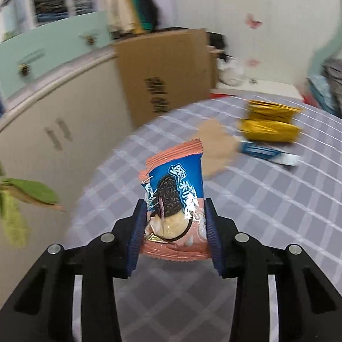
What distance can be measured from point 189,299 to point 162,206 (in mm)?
97

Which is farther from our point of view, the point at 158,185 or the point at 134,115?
the point at 134,115

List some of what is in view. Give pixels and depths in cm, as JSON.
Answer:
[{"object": "checked bedsheet", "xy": [292, 212], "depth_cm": 16.8}, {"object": "blue wrapper", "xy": [265, 152], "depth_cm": 22.2}]

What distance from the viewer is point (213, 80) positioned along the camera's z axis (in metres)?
1.115

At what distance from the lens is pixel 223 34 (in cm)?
106.4

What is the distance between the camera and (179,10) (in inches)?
39.92

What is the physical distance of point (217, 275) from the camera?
142mm

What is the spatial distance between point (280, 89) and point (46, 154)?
4.911ft

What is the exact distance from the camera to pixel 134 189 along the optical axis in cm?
22.7

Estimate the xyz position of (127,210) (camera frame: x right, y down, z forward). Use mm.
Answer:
(-51, 46, 206)

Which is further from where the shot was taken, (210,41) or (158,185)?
(210,41)

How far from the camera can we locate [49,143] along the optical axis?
0.631m

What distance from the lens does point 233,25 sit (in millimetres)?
983

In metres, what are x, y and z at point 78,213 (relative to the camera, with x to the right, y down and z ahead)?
(-0.120, 0.056, 0.211)

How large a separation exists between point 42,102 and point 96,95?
12.60 inches

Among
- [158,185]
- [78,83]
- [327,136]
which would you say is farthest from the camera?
[78,83]

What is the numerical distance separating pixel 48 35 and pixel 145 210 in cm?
91.3

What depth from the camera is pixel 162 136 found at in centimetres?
29.7
